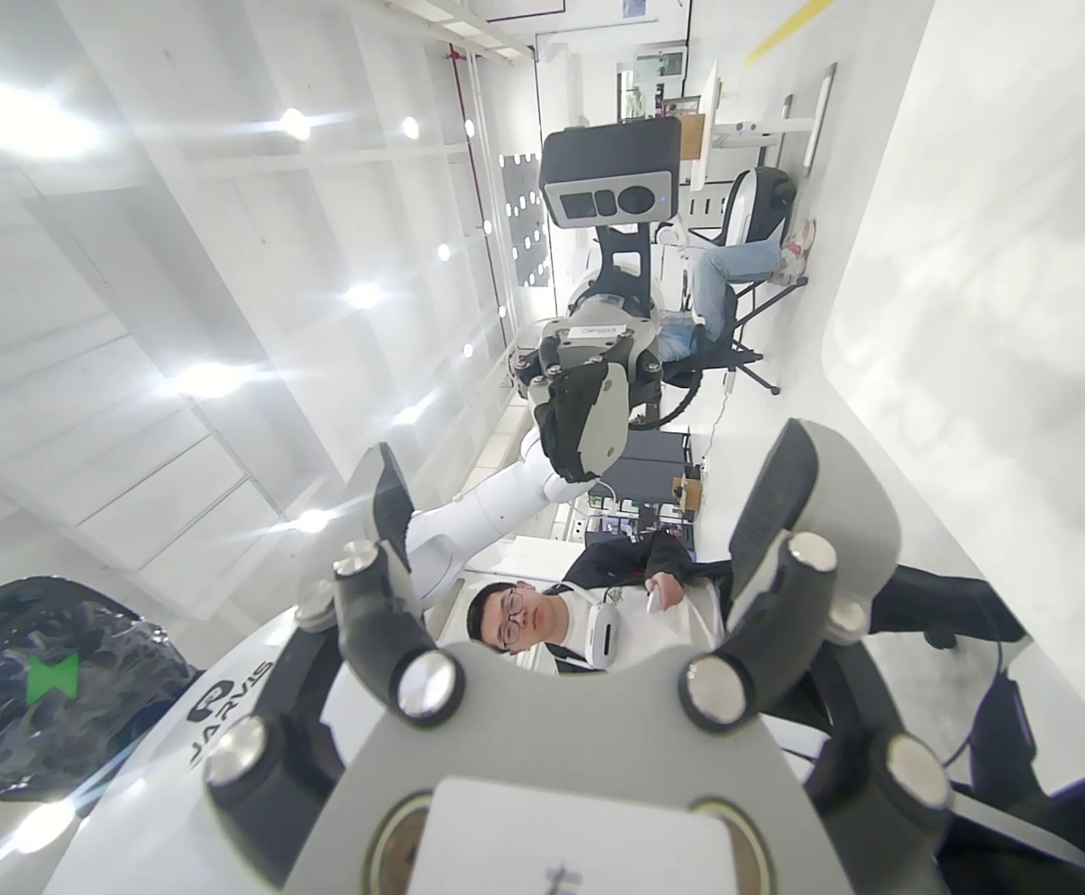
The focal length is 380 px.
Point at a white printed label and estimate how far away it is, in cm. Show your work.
Pixel: (492, 837)
Endpoints: (423, 836), (729, 836)
Size in pixels = 729 − 423 = 306 px
Physical size ≈ 3.7 cm
Depth = focal length × physical size ÷ size in pixels = 380 × 3.7 ÷ 306 = 4.6 cm
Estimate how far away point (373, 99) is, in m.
4.171
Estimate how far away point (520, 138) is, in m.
5.765
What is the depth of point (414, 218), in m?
4.741
